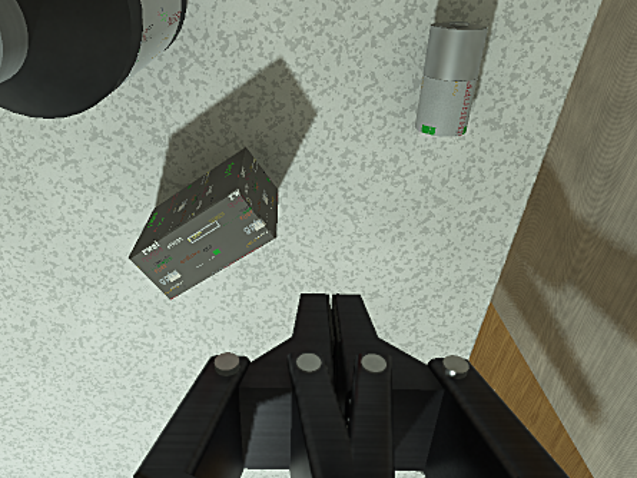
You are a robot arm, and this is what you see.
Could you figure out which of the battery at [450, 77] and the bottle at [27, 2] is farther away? battery
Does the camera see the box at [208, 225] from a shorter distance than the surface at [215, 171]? yes
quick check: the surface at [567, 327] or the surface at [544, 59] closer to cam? surface at [544, 59]
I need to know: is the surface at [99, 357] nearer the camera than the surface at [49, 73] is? no
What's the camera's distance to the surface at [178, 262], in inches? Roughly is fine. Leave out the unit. 9
